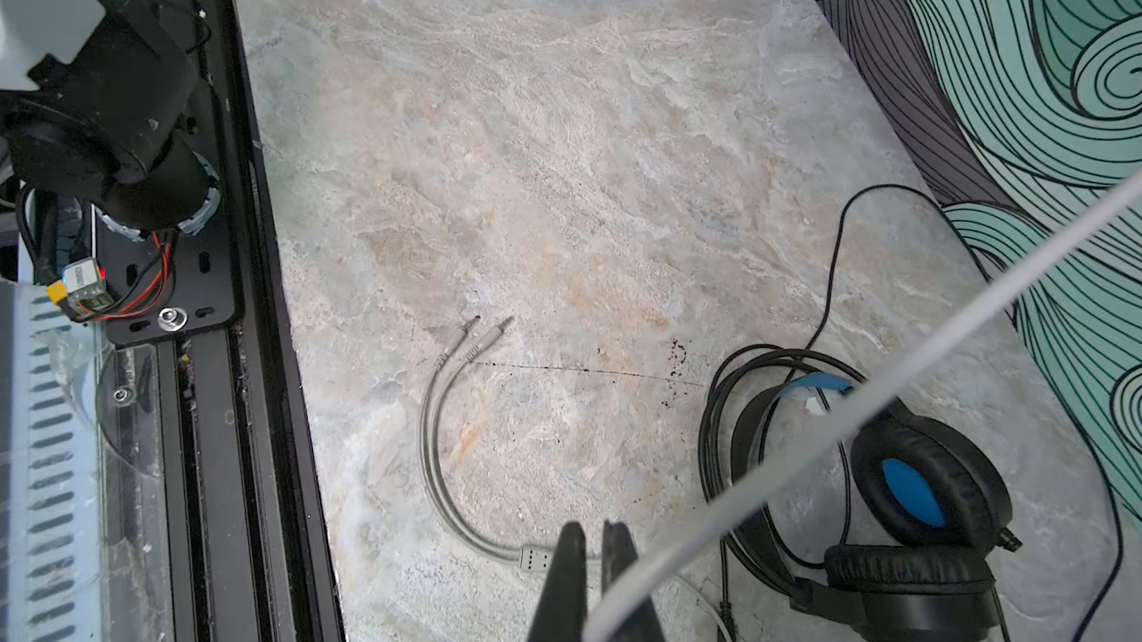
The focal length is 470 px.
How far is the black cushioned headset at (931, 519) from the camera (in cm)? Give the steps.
Real size ≈ 15.4 cm
Edge pixels: (873, 641), (969, 440)
Size in pixels = √((969 - 873)² + (641 - 440)²) = 223 px
Depth = focal length · real size / size in pixels = 470 · 15.4 / 223 = 32.5 cm
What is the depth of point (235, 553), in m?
0.286
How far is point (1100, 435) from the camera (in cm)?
50.9
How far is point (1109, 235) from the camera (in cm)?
47.6
